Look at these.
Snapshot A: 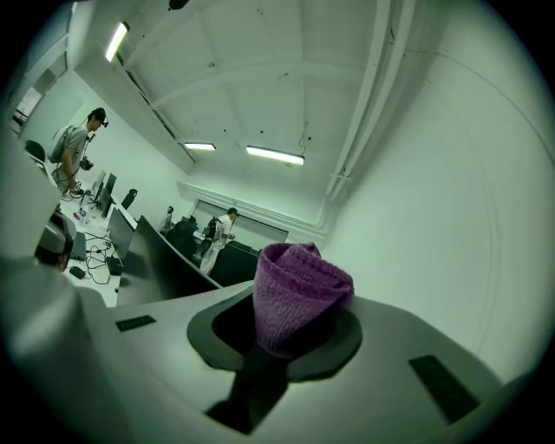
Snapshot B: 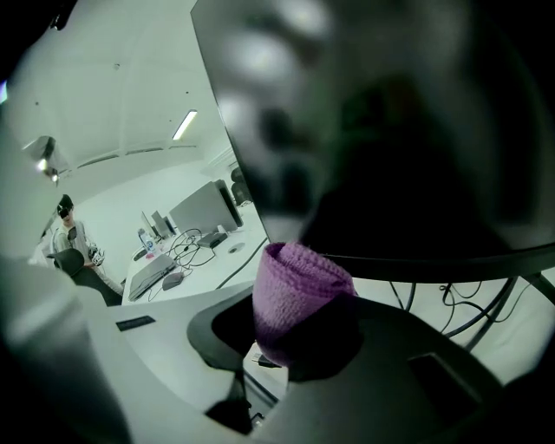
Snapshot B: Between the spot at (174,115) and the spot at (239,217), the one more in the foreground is the spot at (239,217).
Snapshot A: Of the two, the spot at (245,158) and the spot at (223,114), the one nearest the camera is the spot at (223,114).
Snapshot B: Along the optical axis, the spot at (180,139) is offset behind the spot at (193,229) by two hundred eighty-eight centimetres.
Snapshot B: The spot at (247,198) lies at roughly one hundred thirty-nine centimetres from the camera.
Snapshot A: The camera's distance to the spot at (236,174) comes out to four hundred twenty-four centimetres.
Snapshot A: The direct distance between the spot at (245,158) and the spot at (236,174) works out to seventy centimetres.
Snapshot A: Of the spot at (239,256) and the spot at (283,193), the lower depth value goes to the spot at (239,256).
